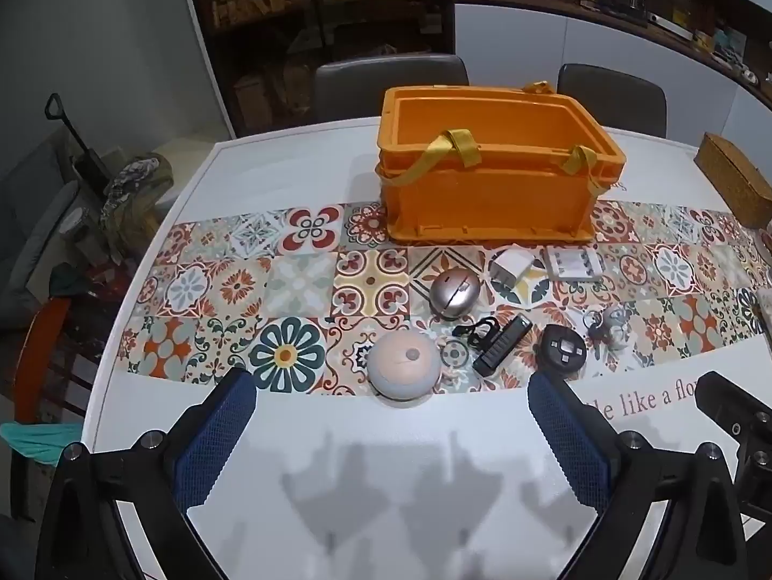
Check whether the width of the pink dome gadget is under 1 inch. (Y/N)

N

